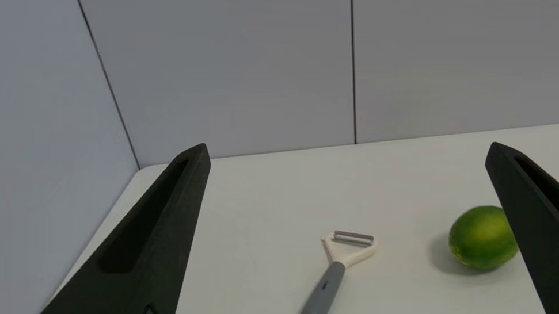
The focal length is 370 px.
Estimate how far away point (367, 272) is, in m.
0.42
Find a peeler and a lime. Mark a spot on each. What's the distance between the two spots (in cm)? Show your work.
Peeler: pixel (320, 299), depth ≈ 36.9 cm
Lime: pixel (484, 248), depth ≈ 37.8 cm
Difference in the image plane ≈ 17.4 cm
Depth difference = 37.8 − 36.9 = 0.9 cm
Straight-line distance = √(difference in the image plane² + depth difference²) = √(17.4² + 0.9²) = 17.4 cm
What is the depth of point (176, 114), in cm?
63.8
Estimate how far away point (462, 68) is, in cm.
63.7
